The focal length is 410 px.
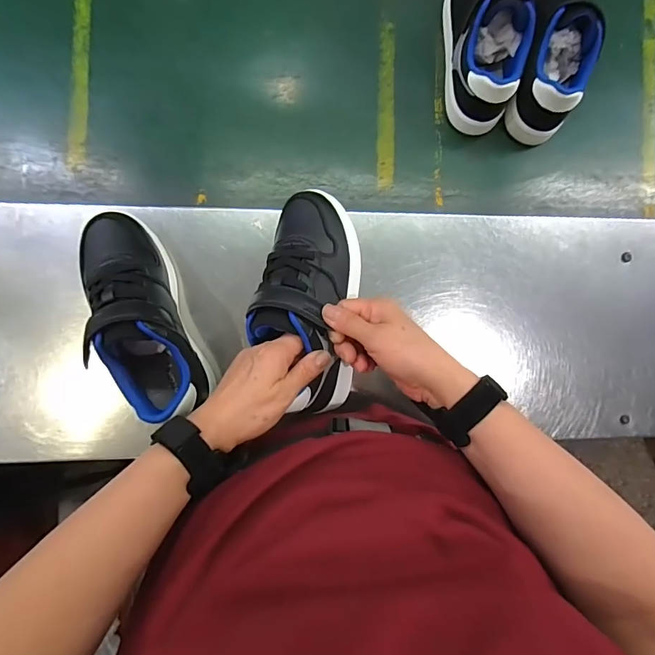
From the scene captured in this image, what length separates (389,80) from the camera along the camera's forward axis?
496 mm

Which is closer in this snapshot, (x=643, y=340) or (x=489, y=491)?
(x=489, y=491)

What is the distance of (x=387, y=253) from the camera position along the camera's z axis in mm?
463

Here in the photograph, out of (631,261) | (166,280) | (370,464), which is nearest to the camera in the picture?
(370,464)

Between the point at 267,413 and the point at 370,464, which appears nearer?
the point at 370,464

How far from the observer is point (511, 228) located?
0.470 m

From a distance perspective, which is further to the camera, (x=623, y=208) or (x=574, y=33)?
(x=623, y=208)

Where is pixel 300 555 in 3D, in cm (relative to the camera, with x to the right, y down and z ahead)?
(-1.4, 12.7, 23.1)

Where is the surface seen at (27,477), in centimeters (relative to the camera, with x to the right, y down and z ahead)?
(-45.0, 22.6, 65.1)

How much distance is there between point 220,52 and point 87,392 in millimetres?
435

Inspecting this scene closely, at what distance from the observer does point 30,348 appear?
44.7 cm

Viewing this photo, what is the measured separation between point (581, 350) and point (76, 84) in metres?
0.657

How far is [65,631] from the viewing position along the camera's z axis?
0.237 meters

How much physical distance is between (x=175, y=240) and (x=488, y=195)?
380 mm

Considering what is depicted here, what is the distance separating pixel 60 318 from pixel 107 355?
12.3 centimetres

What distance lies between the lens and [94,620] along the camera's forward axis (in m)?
0.250

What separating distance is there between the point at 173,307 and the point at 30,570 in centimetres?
23.1

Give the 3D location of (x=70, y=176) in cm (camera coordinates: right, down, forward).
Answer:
(-28.4, -16.9, 47.7)

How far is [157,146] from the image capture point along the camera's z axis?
1.681 ft

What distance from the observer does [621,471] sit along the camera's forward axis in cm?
118.4

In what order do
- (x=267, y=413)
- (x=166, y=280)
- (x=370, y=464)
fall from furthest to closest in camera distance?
(x=166, y=280) > (x=267, y=413) > (x=370, y=464)

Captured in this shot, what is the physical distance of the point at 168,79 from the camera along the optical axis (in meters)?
0.511

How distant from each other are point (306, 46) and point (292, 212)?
276 mm
